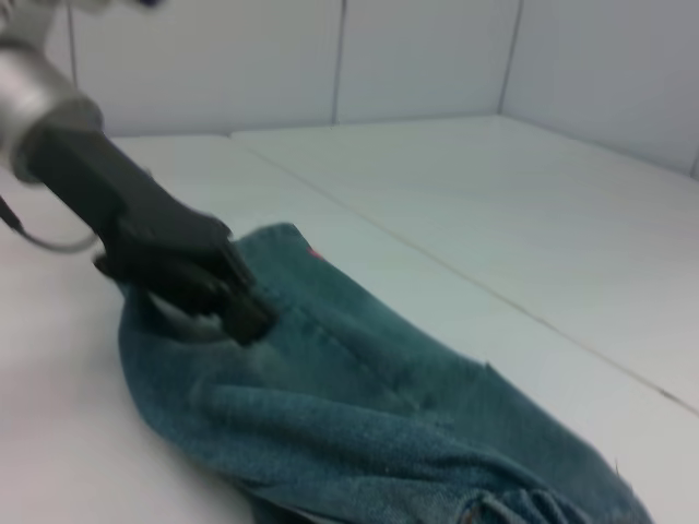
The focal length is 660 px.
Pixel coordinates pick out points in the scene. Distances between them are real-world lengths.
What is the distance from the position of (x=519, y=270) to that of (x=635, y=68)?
2.020ft

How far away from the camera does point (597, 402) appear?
17.86 inches

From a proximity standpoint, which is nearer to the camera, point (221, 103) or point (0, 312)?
point (0, 312)

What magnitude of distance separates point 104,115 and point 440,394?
650mm

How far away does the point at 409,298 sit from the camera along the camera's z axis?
0.56 m

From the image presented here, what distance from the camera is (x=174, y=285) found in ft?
1.22

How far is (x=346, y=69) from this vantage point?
1.04 m

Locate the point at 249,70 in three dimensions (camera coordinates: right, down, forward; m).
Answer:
(-0.153, -0.276, 0.948)

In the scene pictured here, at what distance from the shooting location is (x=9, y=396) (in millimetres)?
391

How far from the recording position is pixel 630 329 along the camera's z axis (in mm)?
554

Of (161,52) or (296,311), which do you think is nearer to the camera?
(296,311)

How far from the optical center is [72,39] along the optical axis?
802mm

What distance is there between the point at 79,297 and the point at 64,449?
16.6 cm

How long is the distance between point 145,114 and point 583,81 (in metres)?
0.73

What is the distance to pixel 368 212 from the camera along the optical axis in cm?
72.9

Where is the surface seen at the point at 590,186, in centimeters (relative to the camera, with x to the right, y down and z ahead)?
(32.4, -10.7, 92.3)

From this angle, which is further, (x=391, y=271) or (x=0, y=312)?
(x=391, y=271)
